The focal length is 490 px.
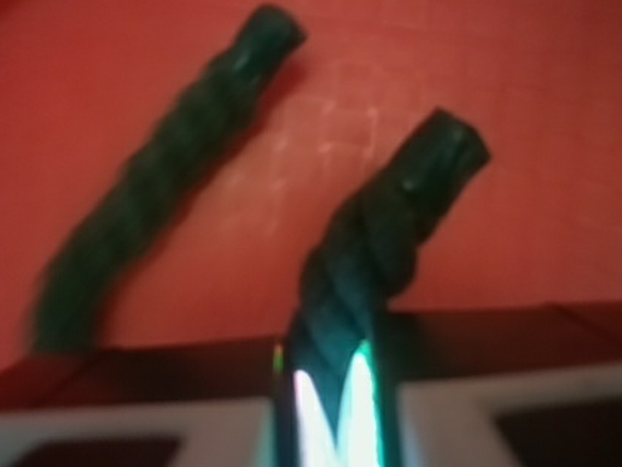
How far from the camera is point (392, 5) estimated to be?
101 millimetres

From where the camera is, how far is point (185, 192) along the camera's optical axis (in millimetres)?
104

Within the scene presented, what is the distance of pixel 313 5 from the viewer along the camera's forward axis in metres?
0.10

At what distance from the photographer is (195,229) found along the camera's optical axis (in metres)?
0.11

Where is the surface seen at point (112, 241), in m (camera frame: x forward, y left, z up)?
(0.102, 0.041, -0.002)

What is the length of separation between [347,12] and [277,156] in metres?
0.03

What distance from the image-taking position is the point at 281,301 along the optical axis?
0.350 feet

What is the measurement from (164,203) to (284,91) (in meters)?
0.03

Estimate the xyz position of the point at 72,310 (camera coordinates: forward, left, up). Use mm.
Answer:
(96, 46, -15)

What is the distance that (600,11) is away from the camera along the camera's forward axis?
3.91 inches

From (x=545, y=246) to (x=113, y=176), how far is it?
0.10 m

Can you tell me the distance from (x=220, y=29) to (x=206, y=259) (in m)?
0.05

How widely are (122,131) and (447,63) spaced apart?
0.233 ft

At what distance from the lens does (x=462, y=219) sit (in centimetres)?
10.4

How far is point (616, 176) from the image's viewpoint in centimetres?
10.3

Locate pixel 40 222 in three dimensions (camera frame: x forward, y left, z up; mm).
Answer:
(108, 59, 2)

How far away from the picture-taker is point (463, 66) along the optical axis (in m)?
0.10

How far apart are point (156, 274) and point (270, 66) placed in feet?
0.16
